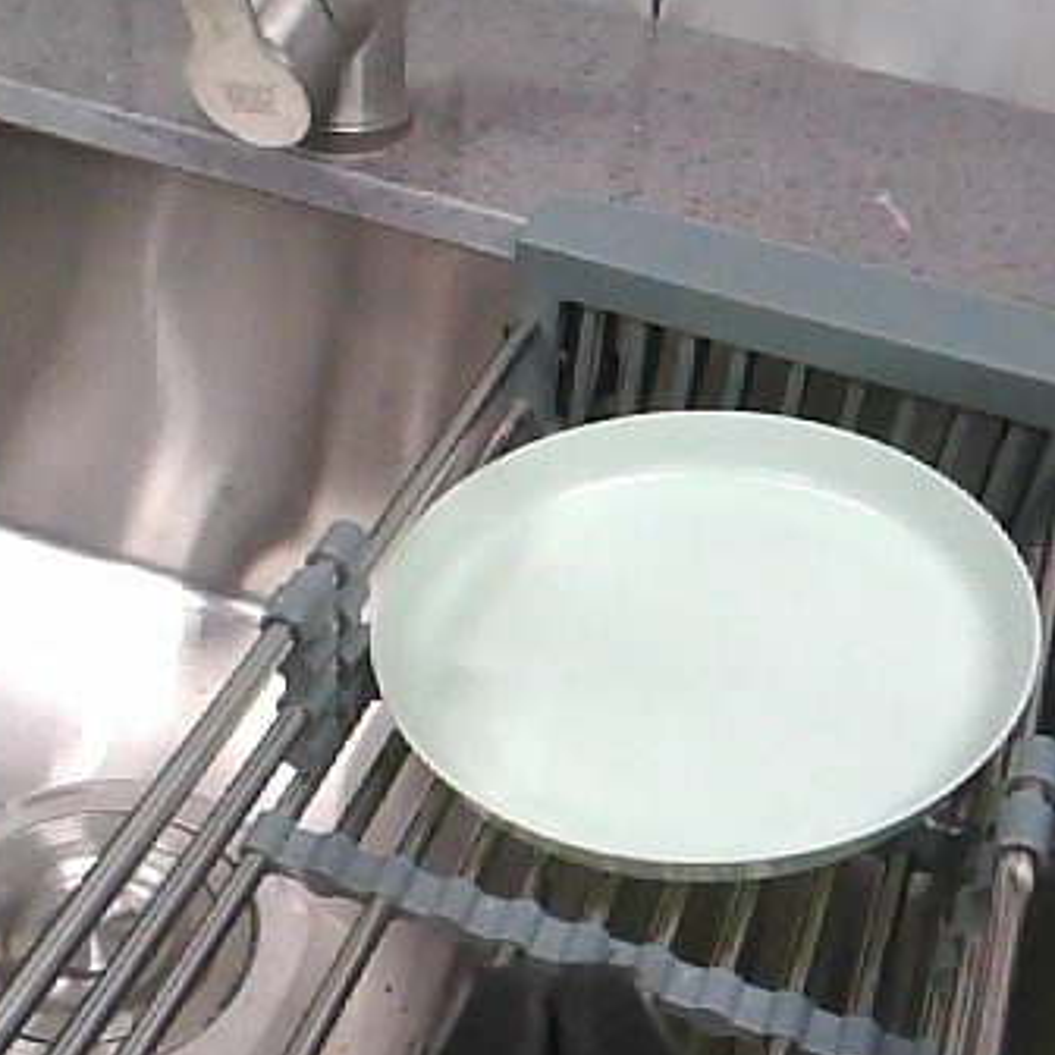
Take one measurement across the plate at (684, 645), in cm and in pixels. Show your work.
True size ≈ 17.1 cm
Edges: (372, 645), (1040, 645)
Size in pixels = 1040 - 372 = 668 px
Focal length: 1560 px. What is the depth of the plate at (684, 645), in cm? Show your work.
Depth = focal length · true size / size in pixels = 1560 · 17.1 / 668 = 39.9 cm
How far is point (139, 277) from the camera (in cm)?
53.7
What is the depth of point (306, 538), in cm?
58.6
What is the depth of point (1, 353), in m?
0.579
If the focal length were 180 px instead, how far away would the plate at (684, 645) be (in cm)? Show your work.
Depth = focal length · true size / size in pixels = 180 · 17.1 / 668 = 4.6 cm
